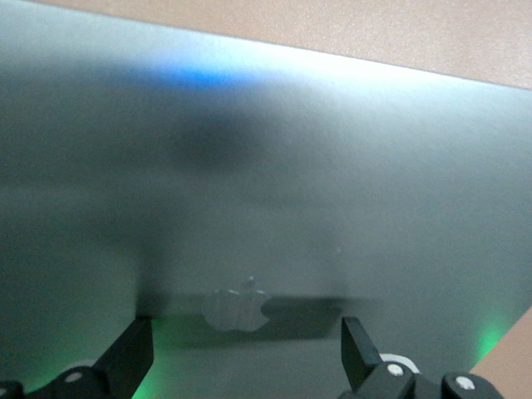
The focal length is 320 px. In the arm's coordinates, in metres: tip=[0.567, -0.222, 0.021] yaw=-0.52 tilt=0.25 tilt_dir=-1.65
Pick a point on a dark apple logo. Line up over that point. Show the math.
Dark apple logo: at (237, 307)
Going straight down, the gripper lands at: (247, 319)
Error right in the picture ~ -0.005 m
Error up in the picture ~ 0.009 m
Picture right, in the arm's axes = (cos(yaw), sin(yaw)) = (cos(-0.52), sin(-0.52)) = (0.868, -0.497)
Picture up, in the arm's axes = (-sin(yaw), cos(yaw)) = (0.497, 0.868)
Move = error right * picture right + error up * picture up = -0.005 * (0.868, -0.497) + 0.009 * (0.497, 0.868) = (0.000, 0.010) m
Target = tip + move = (0.567, -0.222) + (0.000, 0.010) = (0.567, -0.212) m
Length of the move = sqrt(0.000**2 + 0.010**2) = 0.010 m
Lined up already (within 0.02 m)? 0.010 < 0.02, so yes
